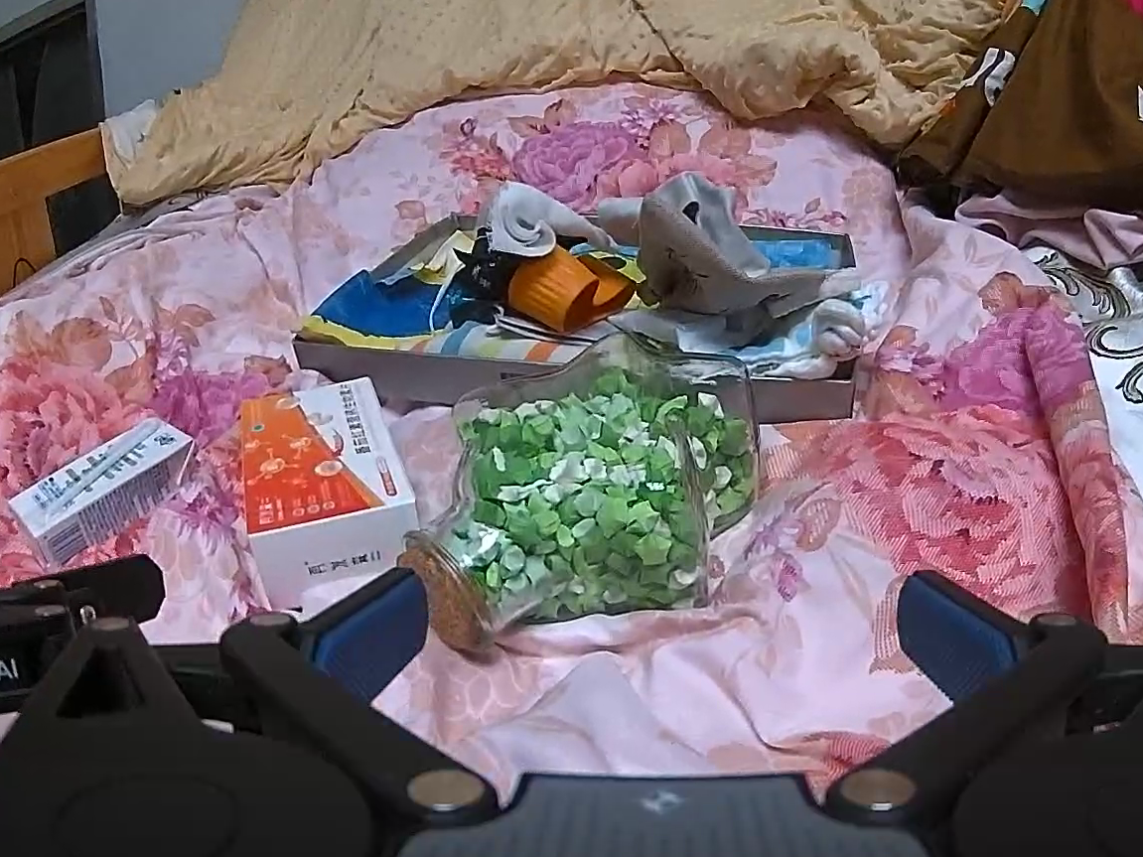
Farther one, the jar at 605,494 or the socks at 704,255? socks
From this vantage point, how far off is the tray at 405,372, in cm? 41.2
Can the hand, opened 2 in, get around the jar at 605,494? No.
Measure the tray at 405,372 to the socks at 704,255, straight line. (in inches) 7.4
